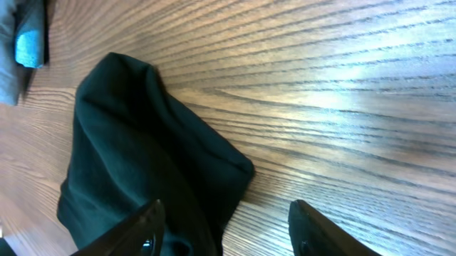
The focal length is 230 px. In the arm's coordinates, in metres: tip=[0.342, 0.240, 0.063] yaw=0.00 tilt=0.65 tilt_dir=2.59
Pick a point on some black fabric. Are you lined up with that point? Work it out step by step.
Black fabric: pixel (151, 155)
Where the gripper would land if it went straight down: (285, 168)
Gap right in the image ~ -0.089 m
Gap up in the image ~ 0.005 m
Image right, in the arm's axes = (cos(yaw), sin(yaw)) = (cos(0.00), sin(0.00)) = (1.000, 0.000)
Image up, in the arm's axes = (-sin(yaw), cos(yaw)) = (0.000, 1.000)
Move = gap right * image right + gap up * image up = -0.089 * (1.000, 0.000) + 0.005 * (0.000, 1.000) = (-0.089, 0.005) m
Goal = tip + move = (0.342, 0.240) + (-0.089, 0.005) = (0.253, 0.245) m
Length of the move = sqrt((-0.089)**2 + 0.005**2) = 0.089 m
Lined up (within 0.02 m)? 0.089 >= 0.02, so no
